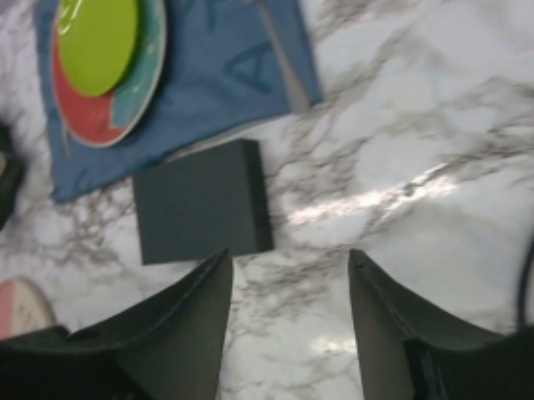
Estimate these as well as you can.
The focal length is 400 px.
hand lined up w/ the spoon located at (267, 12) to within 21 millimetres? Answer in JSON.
{"value": false}
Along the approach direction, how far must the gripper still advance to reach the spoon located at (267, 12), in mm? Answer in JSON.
{"value_mm": 265}
